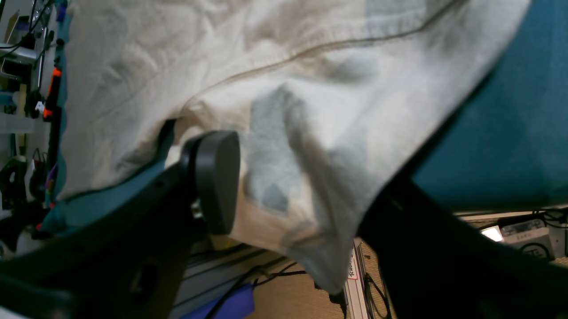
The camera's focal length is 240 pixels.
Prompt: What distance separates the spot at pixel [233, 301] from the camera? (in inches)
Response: 17 inches

